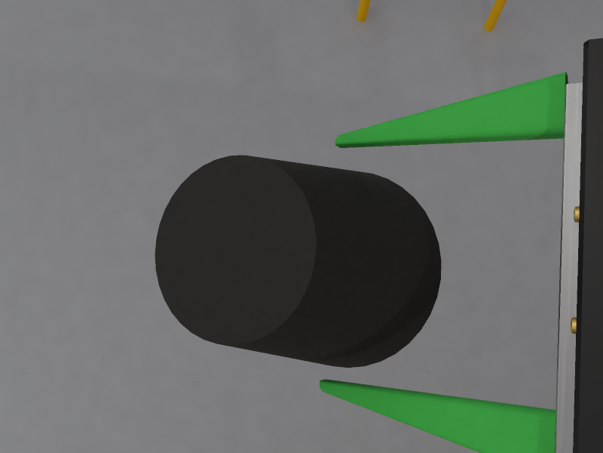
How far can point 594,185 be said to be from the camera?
7.88 inches

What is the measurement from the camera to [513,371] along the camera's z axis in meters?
1.435

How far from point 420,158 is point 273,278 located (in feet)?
5.010

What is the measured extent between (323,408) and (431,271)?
1136 mm

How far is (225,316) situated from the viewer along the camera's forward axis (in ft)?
0.707

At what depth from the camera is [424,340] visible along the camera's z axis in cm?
144.9

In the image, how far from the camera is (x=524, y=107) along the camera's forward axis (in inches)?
8.77

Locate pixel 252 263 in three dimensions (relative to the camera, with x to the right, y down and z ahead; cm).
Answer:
(-1.6, 1.2, 21.3)

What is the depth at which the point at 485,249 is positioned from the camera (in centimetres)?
157.9

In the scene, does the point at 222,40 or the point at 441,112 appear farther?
the point at 222,40

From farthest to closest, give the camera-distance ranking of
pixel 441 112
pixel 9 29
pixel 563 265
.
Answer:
pixel 9 29 > pixel 441 112 > pixel 563 265

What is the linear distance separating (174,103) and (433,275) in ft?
4.949

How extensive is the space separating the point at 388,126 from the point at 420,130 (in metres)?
0.012

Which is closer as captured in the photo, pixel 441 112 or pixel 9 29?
pixel 441 112

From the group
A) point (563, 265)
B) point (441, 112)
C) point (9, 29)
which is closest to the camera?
point (563, 265)

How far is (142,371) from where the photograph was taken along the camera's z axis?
1353 mm

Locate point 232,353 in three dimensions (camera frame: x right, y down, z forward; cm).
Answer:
(-14.4, 26.6, 139.0)

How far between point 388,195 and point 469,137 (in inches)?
1.84

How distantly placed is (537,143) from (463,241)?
0.390m

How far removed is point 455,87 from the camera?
1823mm

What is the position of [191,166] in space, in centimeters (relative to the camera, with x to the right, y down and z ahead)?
(-26.7, -14.5, 160.7)

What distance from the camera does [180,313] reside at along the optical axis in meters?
0.224
